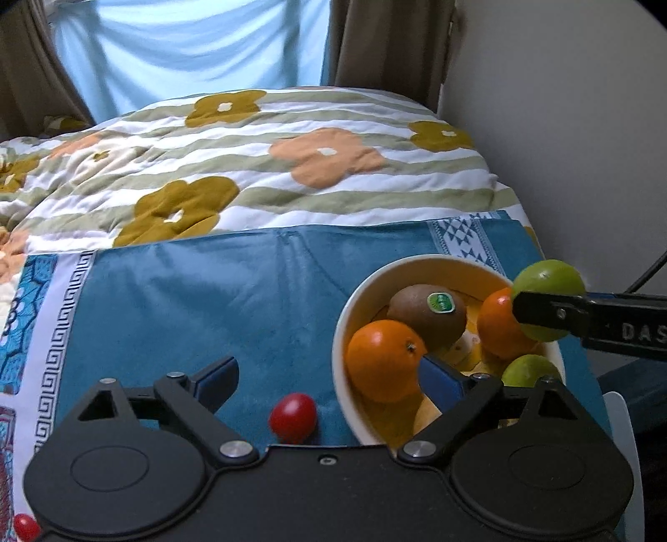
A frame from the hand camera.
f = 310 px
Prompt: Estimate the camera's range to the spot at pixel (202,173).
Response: 26.0 inches

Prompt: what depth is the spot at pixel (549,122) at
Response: 24.8 inches

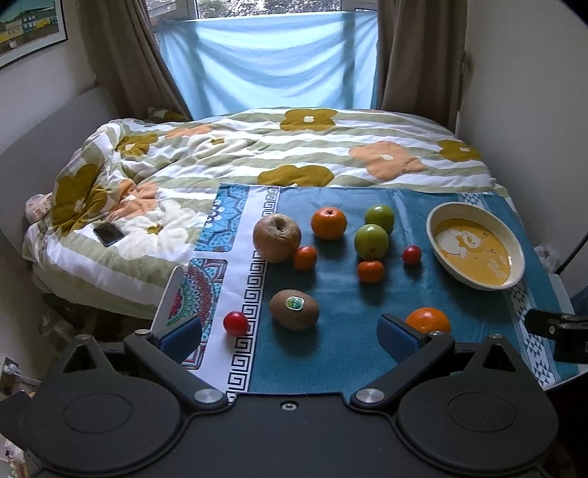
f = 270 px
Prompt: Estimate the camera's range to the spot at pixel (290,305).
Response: 12.7 inches

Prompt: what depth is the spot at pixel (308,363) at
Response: 12.2 inches

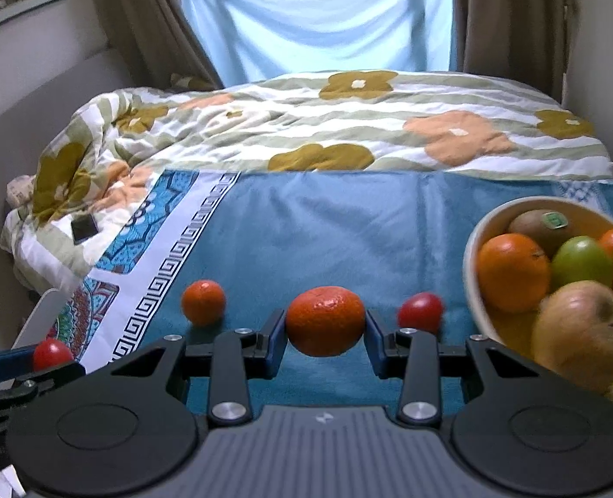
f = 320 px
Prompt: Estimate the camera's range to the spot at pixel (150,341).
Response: 9.7 inches

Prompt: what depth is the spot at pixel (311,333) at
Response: 4.7 inches

